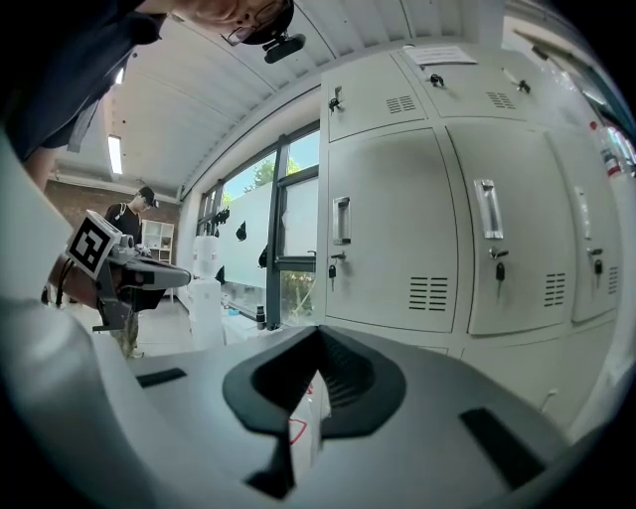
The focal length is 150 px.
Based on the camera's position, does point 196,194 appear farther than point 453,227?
Yes

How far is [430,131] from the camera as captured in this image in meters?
0.217

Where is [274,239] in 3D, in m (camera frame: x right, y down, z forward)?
(-0.402, -0.134, 1.396)

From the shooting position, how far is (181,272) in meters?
0.188

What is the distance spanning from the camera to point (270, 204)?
1.435 metres

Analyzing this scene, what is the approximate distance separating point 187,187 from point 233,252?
2570mm

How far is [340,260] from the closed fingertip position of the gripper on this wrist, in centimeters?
22.2

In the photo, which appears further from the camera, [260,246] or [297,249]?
[260,246]

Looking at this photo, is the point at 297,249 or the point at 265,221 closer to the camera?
the point at 297,249

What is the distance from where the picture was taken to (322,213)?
0.349 m

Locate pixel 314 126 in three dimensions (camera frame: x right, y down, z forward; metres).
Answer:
(-0.025, -1.346, 1.318)

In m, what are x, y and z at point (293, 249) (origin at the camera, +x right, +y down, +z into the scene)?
(-0.210, -0.037, 1.341)

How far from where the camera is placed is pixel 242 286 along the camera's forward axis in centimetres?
179.4

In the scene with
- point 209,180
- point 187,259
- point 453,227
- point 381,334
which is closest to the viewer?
point 453,227

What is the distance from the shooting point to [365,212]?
29.4cm

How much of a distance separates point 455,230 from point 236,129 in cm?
243.0

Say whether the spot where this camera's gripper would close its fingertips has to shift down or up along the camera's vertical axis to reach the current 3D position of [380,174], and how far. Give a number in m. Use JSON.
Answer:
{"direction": "up", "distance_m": 0.217}

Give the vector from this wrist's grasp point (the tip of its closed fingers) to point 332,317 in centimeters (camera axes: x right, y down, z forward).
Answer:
(4.2, 9.2, 21.4)

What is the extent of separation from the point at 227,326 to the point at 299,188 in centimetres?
160.5

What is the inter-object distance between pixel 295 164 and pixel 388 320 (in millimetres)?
1630

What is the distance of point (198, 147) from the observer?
181.5cm

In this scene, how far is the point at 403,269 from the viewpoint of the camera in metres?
0.250

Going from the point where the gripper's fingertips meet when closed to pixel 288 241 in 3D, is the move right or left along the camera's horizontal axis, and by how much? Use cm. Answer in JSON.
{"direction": "left", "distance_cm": 25.7}

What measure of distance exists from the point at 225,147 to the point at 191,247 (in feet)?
7.704

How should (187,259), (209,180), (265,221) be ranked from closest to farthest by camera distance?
(265,221)
(209,180)
(187,259)

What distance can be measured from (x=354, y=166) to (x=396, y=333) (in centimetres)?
36.4

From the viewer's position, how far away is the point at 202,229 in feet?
8.906
